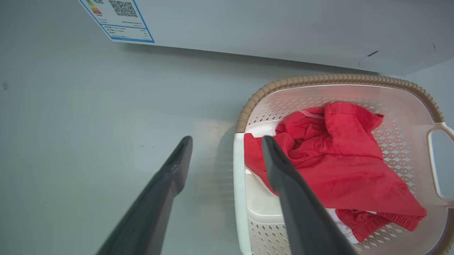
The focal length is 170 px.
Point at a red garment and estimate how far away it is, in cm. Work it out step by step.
Location: (330, 147)
Opposite edges: (314, 107), (399, 224)
Size in pixels = √((399 - 314)² + (224 - 107)²) = 145 px
Physical size ≈ 19.5 cm
Distance from the camera = focal length · physical size / size in pixels = 170 · 19.5 / 145 = 22.9 cm
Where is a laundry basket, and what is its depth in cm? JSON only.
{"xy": [393, 97], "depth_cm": 22.7}
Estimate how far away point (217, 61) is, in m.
0.338
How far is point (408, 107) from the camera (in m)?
0.229
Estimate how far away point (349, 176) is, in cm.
22.2
